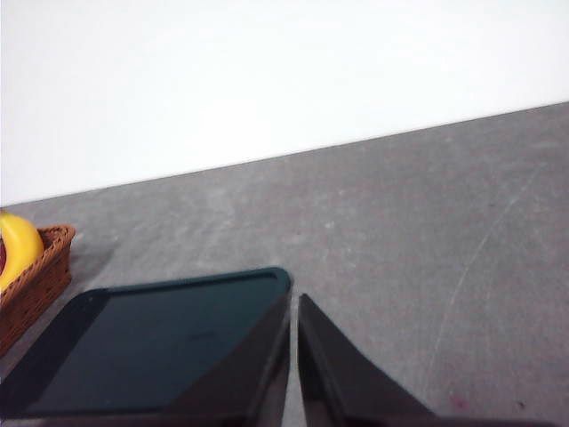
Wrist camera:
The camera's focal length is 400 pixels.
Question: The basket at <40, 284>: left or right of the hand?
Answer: Left

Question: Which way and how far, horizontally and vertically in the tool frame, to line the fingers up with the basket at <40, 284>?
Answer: 288 millimeters to the left, then 171 millimeters down

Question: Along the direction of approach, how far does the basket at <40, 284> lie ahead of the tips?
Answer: 296 millimeters

